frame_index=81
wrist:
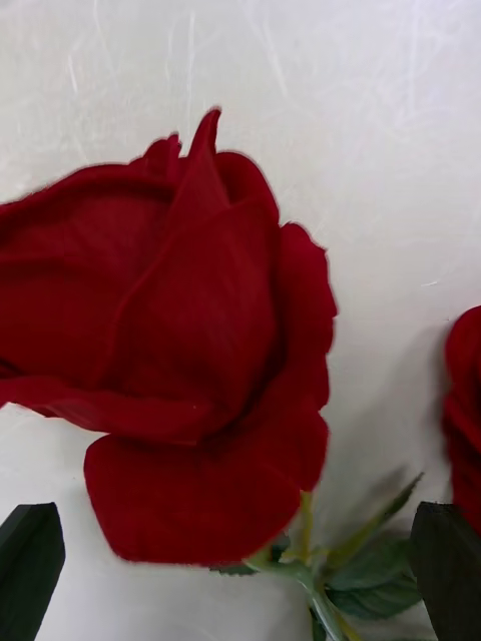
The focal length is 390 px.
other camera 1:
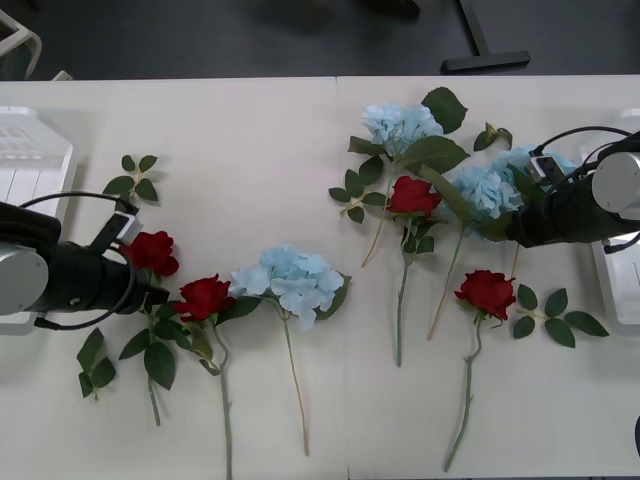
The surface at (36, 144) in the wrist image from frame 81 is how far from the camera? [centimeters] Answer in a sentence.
By my estimate, the surface at (36, 144) in the wrist image from frame 81 is 10.6 centimeters from the camera.

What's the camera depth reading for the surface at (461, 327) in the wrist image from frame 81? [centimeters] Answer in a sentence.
The distance from the camera to the surface at (461, 327) in the wrist image from frame 81 is 12.7 centimeters.

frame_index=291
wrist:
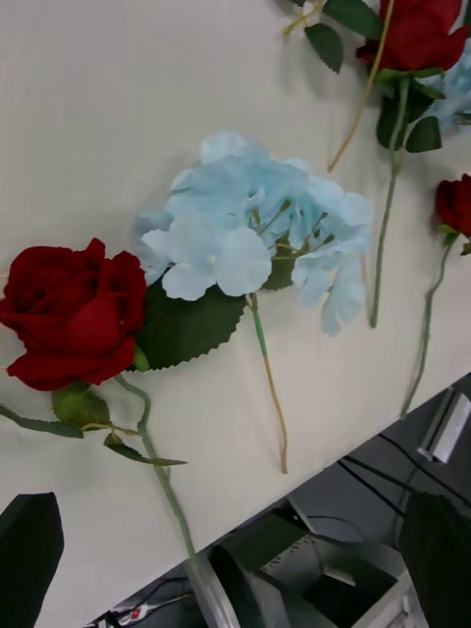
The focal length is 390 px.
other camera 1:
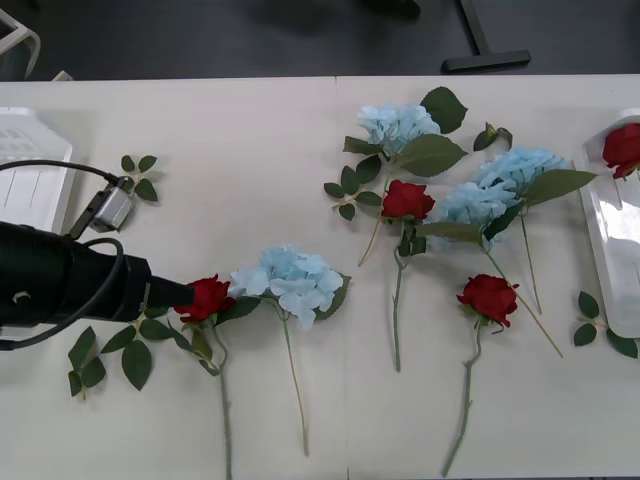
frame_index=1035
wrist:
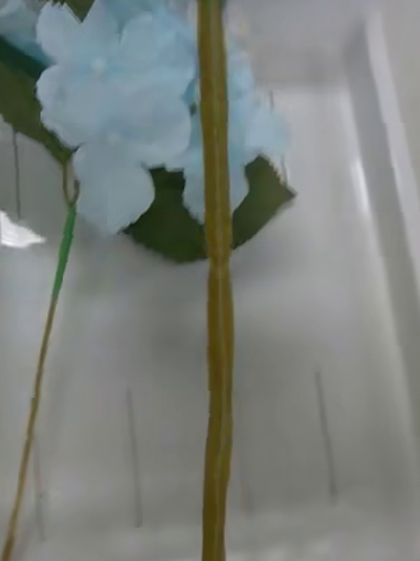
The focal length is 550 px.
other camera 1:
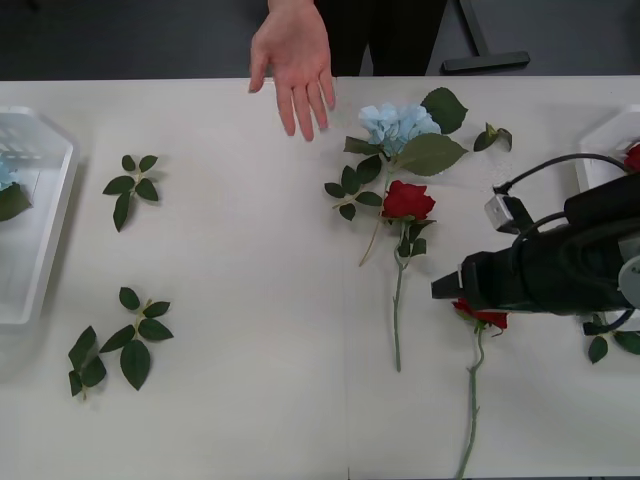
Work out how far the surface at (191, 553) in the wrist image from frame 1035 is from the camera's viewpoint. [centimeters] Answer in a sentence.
The estimated depth of the surface at (191, 553) in the wrist image from frame 1035 from the camera is 27.1 centimeters.

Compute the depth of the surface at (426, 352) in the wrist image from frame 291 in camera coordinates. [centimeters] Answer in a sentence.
The surface at (426, 352) in the wrist image from frame 291 sits 50.8 centimeters from the camera.

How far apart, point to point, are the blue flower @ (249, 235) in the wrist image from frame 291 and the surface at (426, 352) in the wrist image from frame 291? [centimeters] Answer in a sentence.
The actual distance between the blue flower @ (249, 235) in the wrist image from frame 291 and the surface at (426, 352) in the wrist image from frame 291 is close to 38.6 centimeters.

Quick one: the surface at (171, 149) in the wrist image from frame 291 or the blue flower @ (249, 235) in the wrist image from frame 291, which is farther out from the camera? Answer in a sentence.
Of the blue flower @ (249, 235) in the wrist image from frame 291 and the surface at (171, 149) in the wrist image from frame 291, the one farther from the camera is the surface at (171, 149) in the wrist image from frame 291.

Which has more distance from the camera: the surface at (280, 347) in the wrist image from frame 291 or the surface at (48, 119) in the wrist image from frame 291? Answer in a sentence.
Between the surface at (280, 347) in the wrist image from frame 291 and the surface at (48, 119) in the wrist image from frame 291, the one that lies farther from the camera is the surface at (280, 347) in the wrist image from frame 291.

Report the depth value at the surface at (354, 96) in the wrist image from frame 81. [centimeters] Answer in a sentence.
The z-distance from the camera to the surface at (354, 96) in the wrist image from frame 81 is 12.1 centimeters.

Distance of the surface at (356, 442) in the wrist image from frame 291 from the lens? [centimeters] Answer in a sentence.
The photo places the surface at (356, 442) in the wrist image from frame 291 at a depth of 46.2 centimeters.

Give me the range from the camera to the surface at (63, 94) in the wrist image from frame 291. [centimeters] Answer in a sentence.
The surface at (63, 94) in the wrist image from frame 291 sits 23.0 centimeters from the camera.

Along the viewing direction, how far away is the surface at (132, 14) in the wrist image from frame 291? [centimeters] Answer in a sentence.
The camera depth at the surface at (132, 14) in the wrist image from frame 291 is 24.2 centimeters.

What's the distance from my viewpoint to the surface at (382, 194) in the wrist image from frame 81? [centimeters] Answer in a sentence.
The z-distance from the camera to the surface at (382, 194) in the wrist image from frame 81 is 12.7 centimeters.

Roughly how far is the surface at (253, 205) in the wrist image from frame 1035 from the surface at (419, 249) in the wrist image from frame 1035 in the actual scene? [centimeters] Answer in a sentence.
From the surface at (253, 205) in the wrist image from frame 1035 to the surface at (419, 249) in the wrist image from frame 1035 it is 11.2 centimeters.

